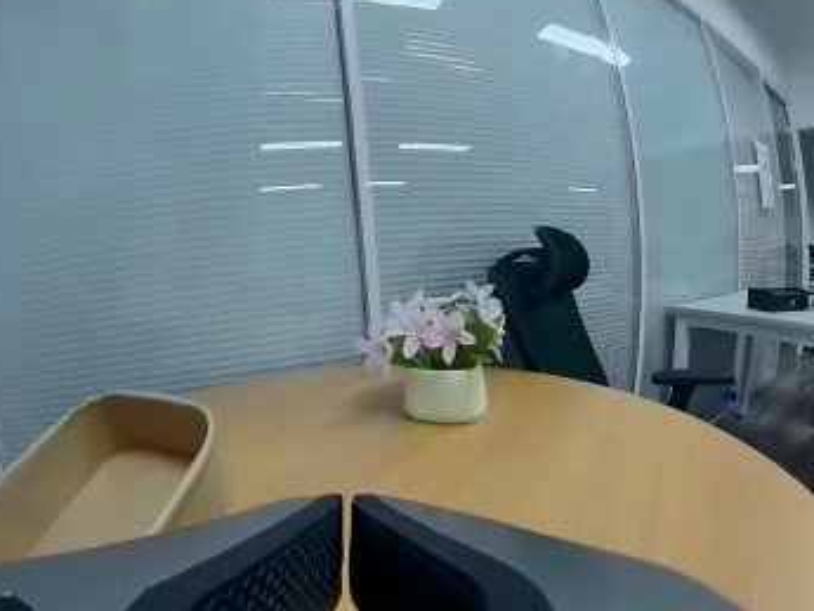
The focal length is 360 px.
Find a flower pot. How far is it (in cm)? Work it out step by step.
Location: (442, 397)
Opposite edges: (404, 397), (484, 394)
Size in pixels = sqrt((484 - 404)**2 + (397 - 394)**2) = 80 px
Physical size ~ 11.6 cm
Depth = focal length * physical size / size in pixels = 360 * 11.6 / 80 = 52.2 cm
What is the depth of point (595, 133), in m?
1.033
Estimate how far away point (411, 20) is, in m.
0.827
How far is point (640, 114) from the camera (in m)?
1.087
